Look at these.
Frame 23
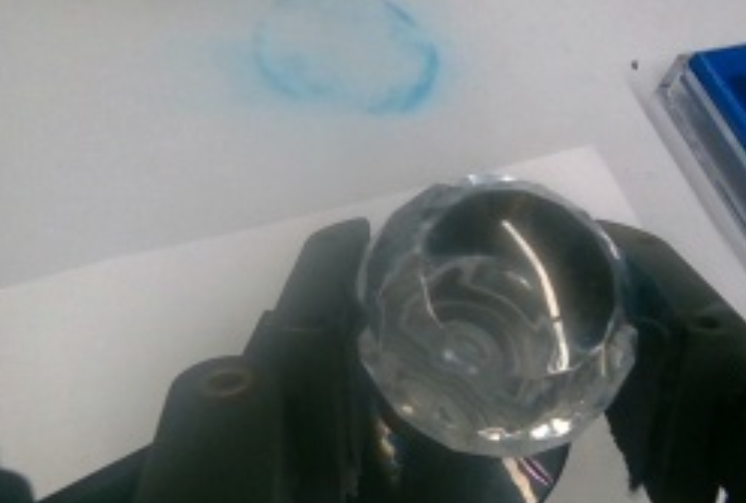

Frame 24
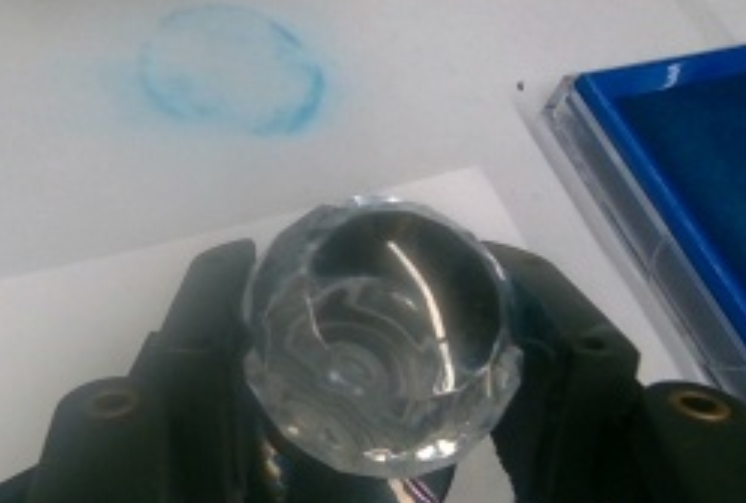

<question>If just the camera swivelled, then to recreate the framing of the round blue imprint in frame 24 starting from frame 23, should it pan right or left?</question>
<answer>right</answer>
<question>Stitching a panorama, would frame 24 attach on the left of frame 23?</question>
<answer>no</answer>
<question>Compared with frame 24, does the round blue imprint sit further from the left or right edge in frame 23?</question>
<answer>left</answer>
